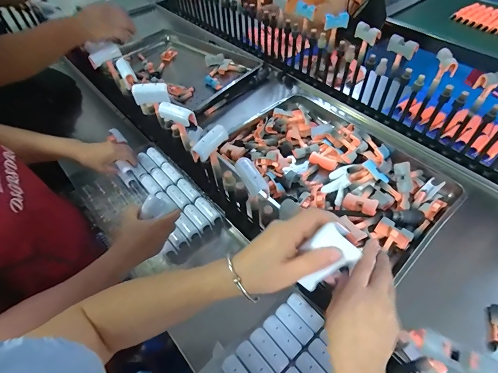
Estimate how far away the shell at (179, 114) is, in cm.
58.0
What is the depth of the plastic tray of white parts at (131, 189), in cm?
69.7
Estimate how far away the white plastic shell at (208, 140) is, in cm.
52.2
